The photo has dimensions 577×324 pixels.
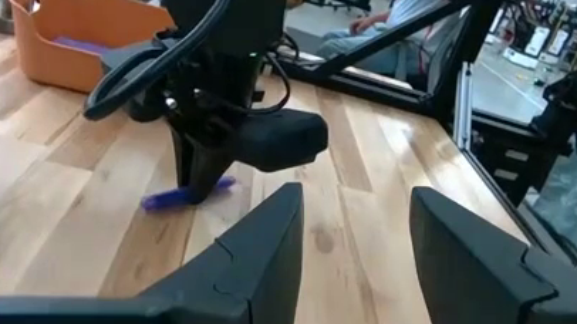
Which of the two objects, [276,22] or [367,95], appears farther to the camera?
[367,95]

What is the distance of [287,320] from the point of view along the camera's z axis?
8.5cm

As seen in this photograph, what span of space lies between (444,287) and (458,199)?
494mm

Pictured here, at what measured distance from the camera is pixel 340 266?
380 millimetres

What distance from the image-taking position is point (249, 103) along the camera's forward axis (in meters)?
0.346

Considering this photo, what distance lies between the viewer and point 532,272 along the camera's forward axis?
0.065 metres

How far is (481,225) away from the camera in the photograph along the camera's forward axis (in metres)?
0.082

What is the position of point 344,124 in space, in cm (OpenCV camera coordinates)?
(8.1, -5.5, 65.9)

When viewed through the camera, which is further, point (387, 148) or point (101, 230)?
point (387, 148)

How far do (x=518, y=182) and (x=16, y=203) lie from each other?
2.681ft

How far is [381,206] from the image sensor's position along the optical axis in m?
0.481

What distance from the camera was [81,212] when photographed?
0.348m

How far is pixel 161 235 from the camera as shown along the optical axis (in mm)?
351

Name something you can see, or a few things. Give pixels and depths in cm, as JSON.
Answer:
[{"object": "table", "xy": [357, 211], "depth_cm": 46.0}]

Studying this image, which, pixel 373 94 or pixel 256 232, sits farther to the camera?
pixel 373 94

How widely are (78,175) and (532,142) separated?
765 millimetres

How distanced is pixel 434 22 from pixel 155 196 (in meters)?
0.533

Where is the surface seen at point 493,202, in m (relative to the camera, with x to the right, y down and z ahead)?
(0.261, 0.052, 0.571)
